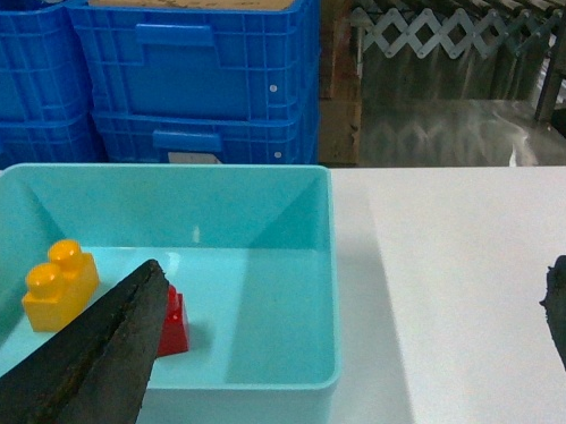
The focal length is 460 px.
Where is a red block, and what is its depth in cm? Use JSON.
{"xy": [175, 330], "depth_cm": 35.6}
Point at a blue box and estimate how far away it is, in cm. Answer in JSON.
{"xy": [241, 237], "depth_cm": 47.6}
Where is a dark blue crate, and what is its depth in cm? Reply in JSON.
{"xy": [200, 64], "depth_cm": 63.0}
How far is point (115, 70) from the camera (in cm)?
65.0
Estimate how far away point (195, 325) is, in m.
0.395
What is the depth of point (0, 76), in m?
0.622
